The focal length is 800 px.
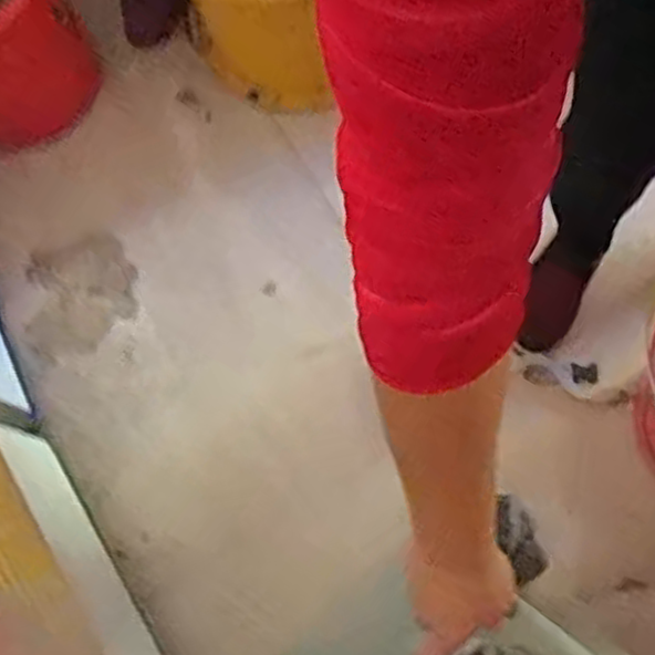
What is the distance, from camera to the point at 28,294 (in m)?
1.256

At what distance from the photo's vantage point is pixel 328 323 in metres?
1.182

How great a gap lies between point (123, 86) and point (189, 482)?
68.6cm

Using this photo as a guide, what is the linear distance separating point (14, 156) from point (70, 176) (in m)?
0.084

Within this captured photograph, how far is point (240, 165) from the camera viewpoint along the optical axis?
1.223 m

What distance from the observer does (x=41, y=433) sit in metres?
1.178

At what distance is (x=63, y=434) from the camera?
1.177 m

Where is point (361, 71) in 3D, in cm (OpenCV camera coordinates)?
(1.4, -9.5, 30.2)

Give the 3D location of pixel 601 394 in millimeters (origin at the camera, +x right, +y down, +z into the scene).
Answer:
(396, 96, 1107)

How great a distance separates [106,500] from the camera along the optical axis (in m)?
1.126

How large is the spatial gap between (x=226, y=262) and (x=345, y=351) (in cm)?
21.5

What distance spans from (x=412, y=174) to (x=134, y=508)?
90.3 centimetres

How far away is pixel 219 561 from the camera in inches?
42.82

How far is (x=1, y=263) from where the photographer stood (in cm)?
125.5

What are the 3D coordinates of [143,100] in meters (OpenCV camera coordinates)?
(-0.301, -0.382, 1.418)

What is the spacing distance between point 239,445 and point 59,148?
57.5cm

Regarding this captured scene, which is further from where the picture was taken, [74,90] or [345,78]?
[74,90]

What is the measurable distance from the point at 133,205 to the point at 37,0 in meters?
0.318

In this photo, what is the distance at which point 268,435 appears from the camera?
1.154 m

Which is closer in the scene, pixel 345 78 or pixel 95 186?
pixel 345 78
